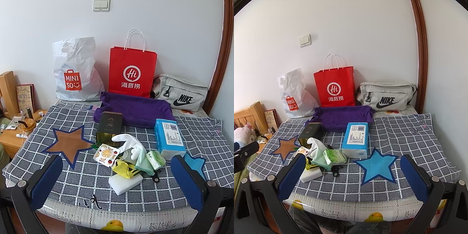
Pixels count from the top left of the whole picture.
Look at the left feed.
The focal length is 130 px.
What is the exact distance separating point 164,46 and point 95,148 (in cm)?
65.2

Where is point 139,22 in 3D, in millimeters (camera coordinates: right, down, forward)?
(119, -515, 555)

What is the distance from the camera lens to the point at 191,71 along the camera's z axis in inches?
27.60

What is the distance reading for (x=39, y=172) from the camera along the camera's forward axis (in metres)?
0.076

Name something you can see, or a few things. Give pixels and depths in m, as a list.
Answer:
- bench (85, 174): 0.335 m
- white glove (130, 143): 0.373 m
- white sponge (125, 182): 0.300 m
- dark tin (108, 125): 0.428 m
- green cloth (143, 163): 0.326 m

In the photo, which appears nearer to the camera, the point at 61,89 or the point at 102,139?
the point at 102,139

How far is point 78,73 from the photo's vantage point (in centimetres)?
52.7

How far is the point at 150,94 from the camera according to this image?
28.77 inches

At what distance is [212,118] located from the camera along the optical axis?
0.760m

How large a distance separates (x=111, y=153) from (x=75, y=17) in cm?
71.5

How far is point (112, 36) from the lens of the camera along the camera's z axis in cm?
60.8

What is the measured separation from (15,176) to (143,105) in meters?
0.636

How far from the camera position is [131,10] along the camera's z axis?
20.31 inches

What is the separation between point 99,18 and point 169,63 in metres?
0.481

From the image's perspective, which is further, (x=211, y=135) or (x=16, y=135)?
(x=16, y=135)

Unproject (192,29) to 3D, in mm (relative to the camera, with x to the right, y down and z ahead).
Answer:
(453, -529, 543)

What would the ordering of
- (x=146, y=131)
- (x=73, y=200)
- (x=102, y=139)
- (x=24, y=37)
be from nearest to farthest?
1. (x=73, y=200)
2. (x=102, y=139)
3. (x=146, y=131)
4. (x=24, y=37)

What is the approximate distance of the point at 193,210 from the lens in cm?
24.9
